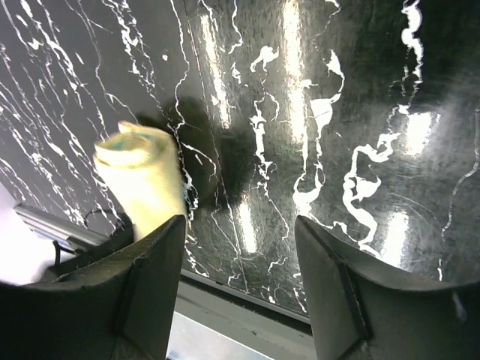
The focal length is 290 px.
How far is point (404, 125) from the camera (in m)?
0.165
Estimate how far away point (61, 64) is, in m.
0.281
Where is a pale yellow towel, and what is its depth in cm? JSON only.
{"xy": [137, 160], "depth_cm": 23.3}
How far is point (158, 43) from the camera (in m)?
0.212
